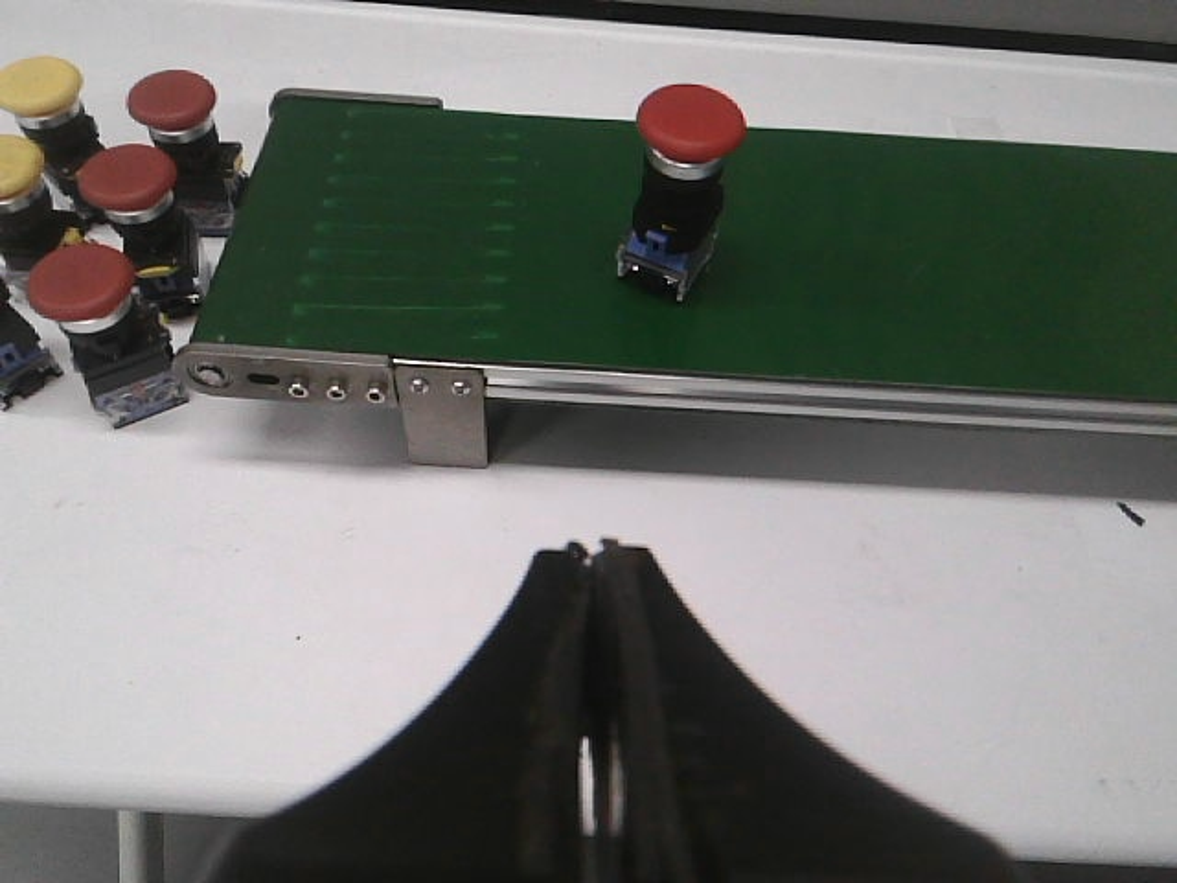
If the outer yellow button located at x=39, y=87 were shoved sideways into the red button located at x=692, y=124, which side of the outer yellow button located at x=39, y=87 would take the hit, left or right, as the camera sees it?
right

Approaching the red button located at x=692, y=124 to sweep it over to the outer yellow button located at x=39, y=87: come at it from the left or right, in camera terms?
right

